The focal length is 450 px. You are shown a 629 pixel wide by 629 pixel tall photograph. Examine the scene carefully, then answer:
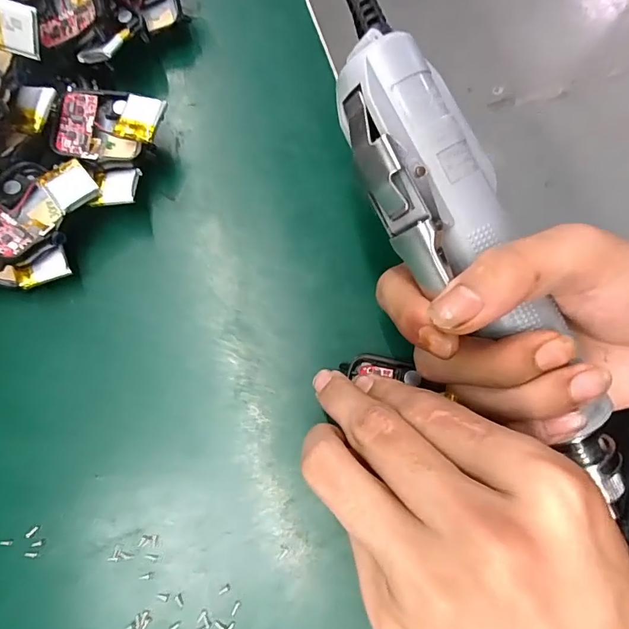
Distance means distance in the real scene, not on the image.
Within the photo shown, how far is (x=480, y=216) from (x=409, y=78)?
2.07 inches

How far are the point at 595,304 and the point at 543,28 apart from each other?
4.962 feet

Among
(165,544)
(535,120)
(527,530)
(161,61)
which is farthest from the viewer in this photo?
(535,120)

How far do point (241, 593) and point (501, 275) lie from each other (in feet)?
0.490

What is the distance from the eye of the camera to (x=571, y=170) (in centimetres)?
99.6

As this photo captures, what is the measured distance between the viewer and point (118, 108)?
209mm

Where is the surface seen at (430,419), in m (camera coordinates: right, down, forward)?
(0.036, 0.033, 0.139)

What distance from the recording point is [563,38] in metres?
1.307

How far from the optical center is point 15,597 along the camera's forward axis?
168 mm

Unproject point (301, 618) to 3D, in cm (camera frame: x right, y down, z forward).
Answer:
(-0.5, 11.5, 16.8)

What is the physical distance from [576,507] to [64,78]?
0.270 m

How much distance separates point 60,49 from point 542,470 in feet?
0.857

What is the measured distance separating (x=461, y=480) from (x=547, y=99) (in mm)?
1303

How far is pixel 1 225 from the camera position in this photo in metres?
0.187

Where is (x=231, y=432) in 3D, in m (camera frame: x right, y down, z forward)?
(-0.035, 0.050, 0.187)

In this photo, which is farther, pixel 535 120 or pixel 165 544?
pixel 535 120

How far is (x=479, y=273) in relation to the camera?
0.141 m

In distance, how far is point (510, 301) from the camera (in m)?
0.138

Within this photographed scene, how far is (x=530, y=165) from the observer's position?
1.015 metres

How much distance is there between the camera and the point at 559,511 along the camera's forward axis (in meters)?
0.107

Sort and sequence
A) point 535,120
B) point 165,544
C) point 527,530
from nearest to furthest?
point 527,530
point 165,544
point 535,120

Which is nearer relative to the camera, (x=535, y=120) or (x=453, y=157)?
(x=453, y=157)
